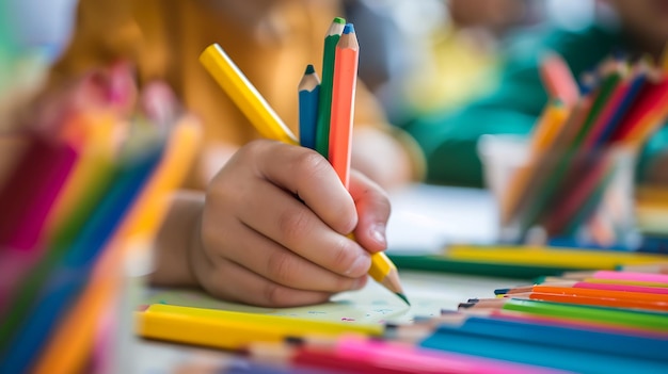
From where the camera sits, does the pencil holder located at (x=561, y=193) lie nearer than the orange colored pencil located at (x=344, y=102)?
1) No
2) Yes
1) No
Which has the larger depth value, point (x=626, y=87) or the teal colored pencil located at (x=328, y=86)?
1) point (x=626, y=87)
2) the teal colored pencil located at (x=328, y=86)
1) point (x=626, y=87)
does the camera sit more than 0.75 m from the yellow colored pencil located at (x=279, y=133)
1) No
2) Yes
1) No
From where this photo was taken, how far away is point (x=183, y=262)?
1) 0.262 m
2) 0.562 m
2) 0.562 m
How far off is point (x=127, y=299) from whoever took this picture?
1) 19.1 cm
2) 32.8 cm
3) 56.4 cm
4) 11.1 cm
2) 32.8 cm
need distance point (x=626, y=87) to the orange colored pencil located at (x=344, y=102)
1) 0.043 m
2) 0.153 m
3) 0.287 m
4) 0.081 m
3) 0.287 m
